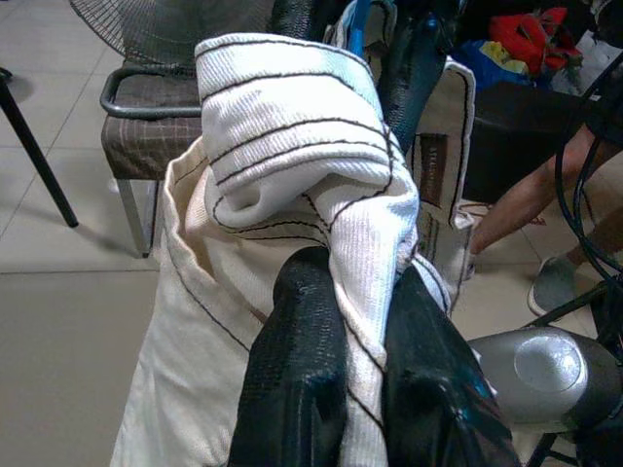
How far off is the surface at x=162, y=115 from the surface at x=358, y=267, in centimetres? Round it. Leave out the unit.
89
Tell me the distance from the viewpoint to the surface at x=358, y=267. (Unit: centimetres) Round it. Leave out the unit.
7
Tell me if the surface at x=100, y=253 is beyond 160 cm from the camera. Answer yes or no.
No.
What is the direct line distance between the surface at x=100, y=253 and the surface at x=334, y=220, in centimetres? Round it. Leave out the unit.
108
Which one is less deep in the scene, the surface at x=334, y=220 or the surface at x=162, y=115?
surface at x=334, y=220
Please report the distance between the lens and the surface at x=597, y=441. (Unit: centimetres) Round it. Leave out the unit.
32
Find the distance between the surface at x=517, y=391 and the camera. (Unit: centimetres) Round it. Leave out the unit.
33
